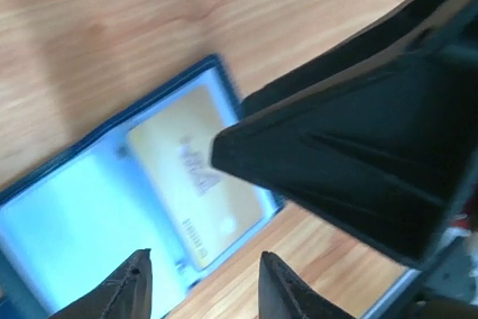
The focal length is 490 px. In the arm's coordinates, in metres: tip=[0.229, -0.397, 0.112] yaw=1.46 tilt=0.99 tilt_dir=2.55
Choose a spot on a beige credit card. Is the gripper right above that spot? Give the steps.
Beige credit card: pixel (211, 201)
Where the gripper would land: (88, 230)
Gap right in the image ≈ 0.072 m
Gap up in the image ≈ 0.012 m
Image right, in the arm's axes = (cos(yaw), sin(yaw)) = (cos(1.46), sin(1.46)) = (0.111, 0.994)
Image up, in the arm's axes = (-sin(yaw), cos(yaw)) = (-0.994, 0.111)
Move = gap right · image right + gap up · image up = 0.072 · (0.111, 0.994) + 0.012 · (-0.994, 0.111) = (-0.004, 0.073) m
Goal = tip + move = (0.229, -0.397) + (-0.004, 0.073) = (0.225, -0.324) m
Distance to move = √((-0.004)² + 0.073²) = 0.073 m
Lined up (within 0.02 m)? 0.073 ≥ 0.02, so no
